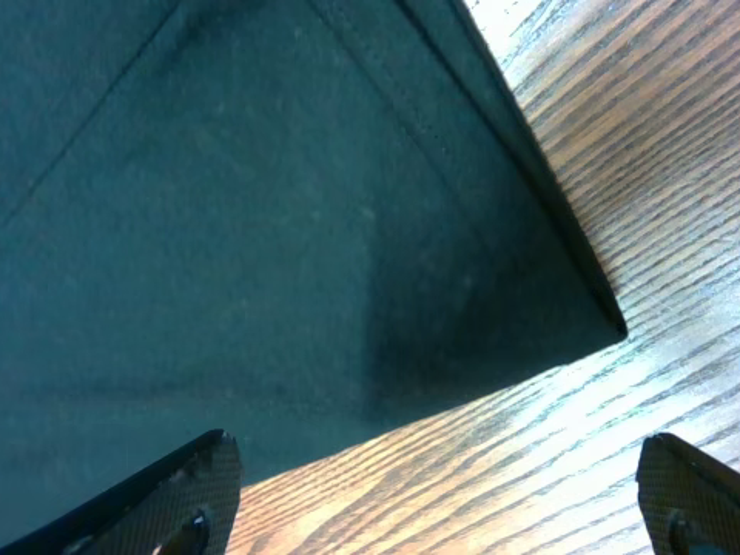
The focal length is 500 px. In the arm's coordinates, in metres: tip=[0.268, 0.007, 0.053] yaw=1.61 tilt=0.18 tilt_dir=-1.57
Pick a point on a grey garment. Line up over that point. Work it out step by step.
Grey garment: pixel (265, 262)
Where the gripper would land: (476, 306)
Offset right in the picture ≈ -0.068 m
Offset up in the picture ≈ 0.009 m
Picture right, in the arm's axes = (cos(yaw), sin(yaw)) = (cos(1.61), sin(1.61)) = (-0.039, 0.999)
Picture up, in the arm's axes = (-sin(yaw), cos(yaw)) = (-0.999, -0.039)
Move = offset right · picture right + offset up · picture up = -0.068 · (-0.039, 0.999) + 0.009 · (-0.999, -0.039) = (-0.006, -0.068) m
New position = tip + move = (0.268, 0.007) + (-0.006, -0.068) = (0.262, -0.061) m
Length of the move = √((-0.006)² + (-0.068)²) = 0.068 m
Lined up before the move (within 0.02 m)? 0.068 ≥ 0.02, so no
